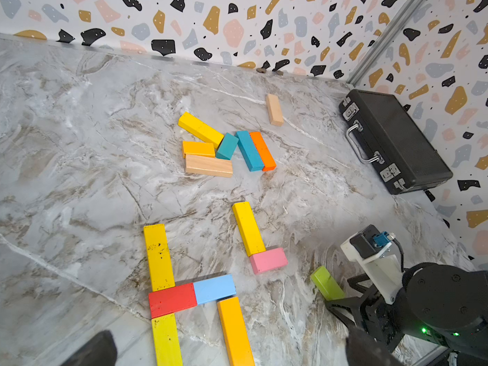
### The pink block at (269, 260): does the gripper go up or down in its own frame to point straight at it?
down

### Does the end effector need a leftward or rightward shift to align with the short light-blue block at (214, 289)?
left

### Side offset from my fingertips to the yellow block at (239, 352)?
1.3 centimeters to the right

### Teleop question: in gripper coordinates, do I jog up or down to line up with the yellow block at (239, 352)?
down

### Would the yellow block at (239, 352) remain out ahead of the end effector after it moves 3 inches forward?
yep

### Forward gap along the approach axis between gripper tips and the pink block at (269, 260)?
approximately 24.4 centimeters

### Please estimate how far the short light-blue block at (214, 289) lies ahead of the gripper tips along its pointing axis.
approximately 18.7 centimeters

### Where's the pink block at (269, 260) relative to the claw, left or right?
right

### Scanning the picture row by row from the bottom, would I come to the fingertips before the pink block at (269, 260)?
yep

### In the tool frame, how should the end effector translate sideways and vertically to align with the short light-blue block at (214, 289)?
2.2 centimeters to the left and 15.9 centimeters down

